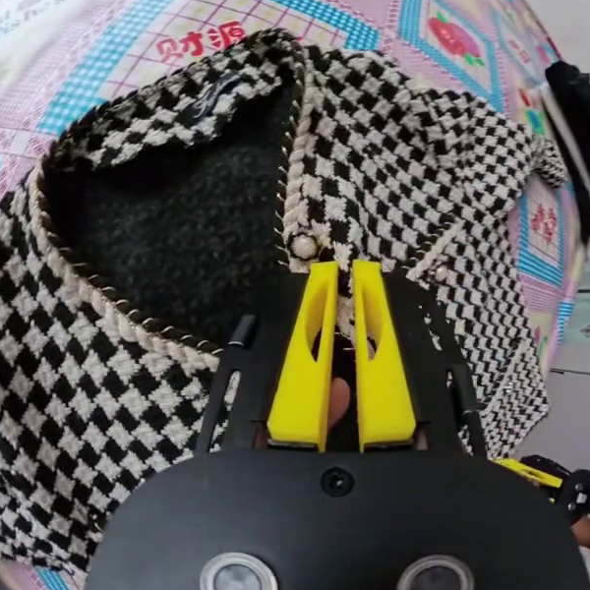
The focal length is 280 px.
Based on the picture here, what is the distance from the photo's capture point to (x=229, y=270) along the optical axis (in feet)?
0.529

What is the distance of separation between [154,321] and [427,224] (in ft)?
0.656

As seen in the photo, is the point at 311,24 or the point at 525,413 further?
the point at 525,413

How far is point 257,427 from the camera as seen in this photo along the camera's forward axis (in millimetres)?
68

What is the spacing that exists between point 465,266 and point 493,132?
15.9cm

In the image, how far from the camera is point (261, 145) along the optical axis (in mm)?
164

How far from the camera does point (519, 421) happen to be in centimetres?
27.4

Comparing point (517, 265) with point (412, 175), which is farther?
point (517, 265)

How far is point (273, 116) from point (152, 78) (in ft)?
0.305

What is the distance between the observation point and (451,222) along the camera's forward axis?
202 millimetres

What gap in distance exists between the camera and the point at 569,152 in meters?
0.357

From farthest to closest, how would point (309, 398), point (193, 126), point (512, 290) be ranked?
point (512, 290) > point (193, 126) > point (309, 398)

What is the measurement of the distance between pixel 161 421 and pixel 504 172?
0.356m

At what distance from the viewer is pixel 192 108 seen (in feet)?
0.480

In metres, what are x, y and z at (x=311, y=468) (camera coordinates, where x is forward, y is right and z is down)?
(0.051, 0.002, 0.036)

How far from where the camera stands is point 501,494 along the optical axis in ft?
0.124

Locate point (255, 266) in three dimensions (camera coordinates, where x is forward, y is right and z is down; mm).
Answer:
(165, -24, -16)
